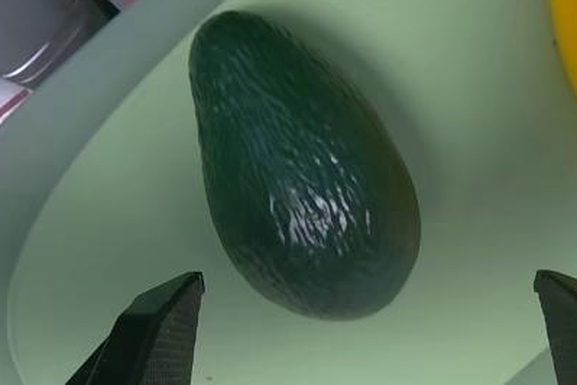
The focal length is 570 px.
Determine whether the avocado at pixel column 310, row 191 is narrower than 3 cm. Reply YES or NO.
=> NO
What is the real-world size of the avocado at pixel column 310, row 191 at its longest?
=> 9.6 cm
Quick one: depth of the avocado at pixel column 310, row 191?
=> 14.8 cm
